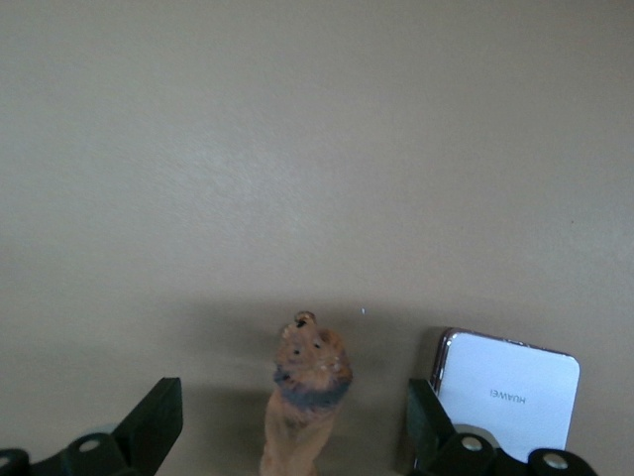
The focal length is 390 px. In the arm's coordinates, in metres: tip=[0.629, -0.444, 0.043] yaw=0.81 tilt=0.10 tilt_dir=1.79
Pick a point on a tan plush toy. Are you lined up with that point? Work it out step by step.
Tan plush toy: pixel (313, 374)
Where the gripper would land: (296, 387)
Offset right in the image ≈ 0.007 m
Offset up in the image ≈ 0.008 m
Image right, in the arm's axes = (cos(yaw), sin(yaw)) = (cos(0.81), sin(0.81)) = (0.689, 0.724)
Image up, in the arm's axes = (-sin(yaw), cos(yaw)) = (-0.724, 0.689)
Move = offset right × image right + offset up × image up = 0.007 × (0.689, 0.724) + 0.008 × (-0.724, 0.689) = (-0.001, 0.011) m
Goal = tip + move = (0.629, -0.444) + (-0.001, 0.011) = (0.628, -0.433) m
Length of the move = √((-0.001)² + 0.011²) = 0.011 m
Lined up (within 0.02 m)? 0.011 < 0.02, so yes
